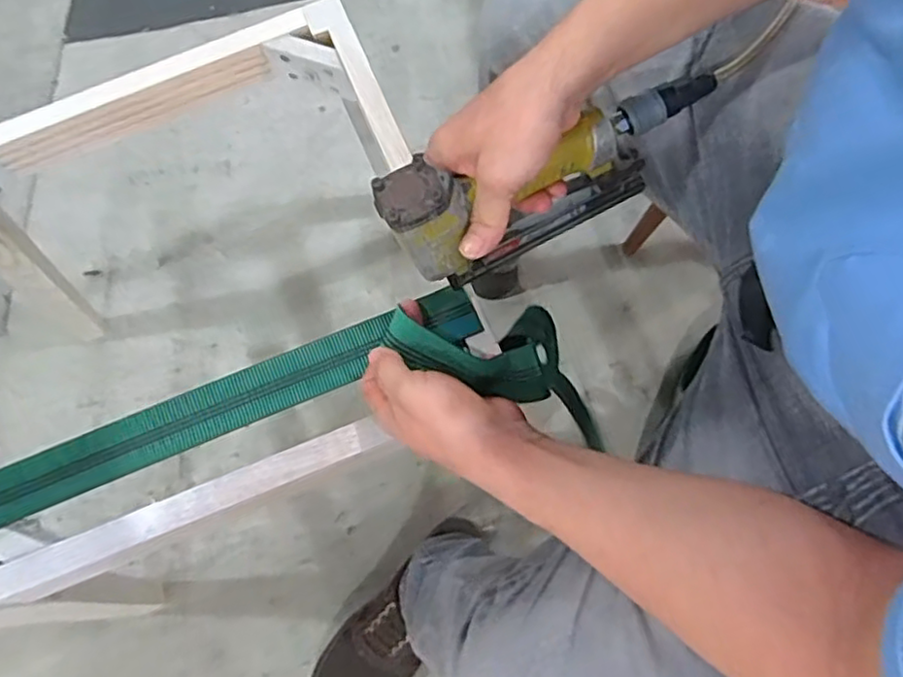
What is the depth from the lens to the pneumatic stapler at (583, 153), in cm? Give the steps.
Edge pixels: (396, 240), (715, 75)
Real span across the view ≈ 27.1 cm
Span in pixels = √((715 − 396)² + (240 − 75)²) = 359 px
Focal length ≈ 660 px
Distance = focal length × real span ÷ span in pixels = 660 × 27.1 ÷ 359 = 49.8 cm
